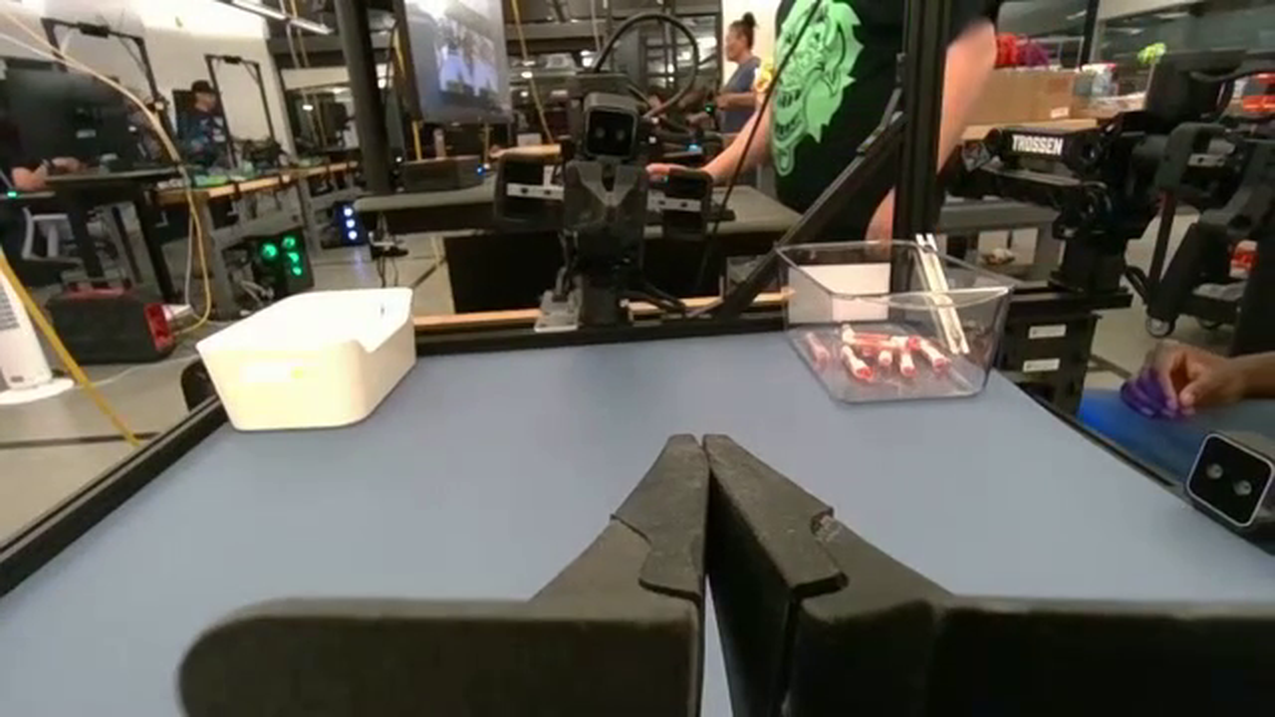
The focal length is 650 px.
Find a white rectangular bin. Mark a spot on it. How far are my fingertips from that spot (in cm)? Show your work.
Where the fingertips would meet: at (702, 478), depth: about 11.0 cm
White rectangular bin: at (311, 369), depth: about 55.0 cm
Ahead = object depth - fingertip depth = 55.0 - 11.0 = 44.0 cm
Right of the fingertips: about -29.3 cm
Down from the fingertips: about -1.5 cm
Total distance = sqrt(ahead^2 + right^2 + down^2) = sqrt(44.0^2 + (-29.3)^2 + (-1.5)^2) = 52.9 cm
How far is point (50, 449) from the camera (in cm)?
258.1
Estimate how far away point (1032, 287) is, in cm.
80.4
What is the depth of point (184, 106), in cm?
414.8
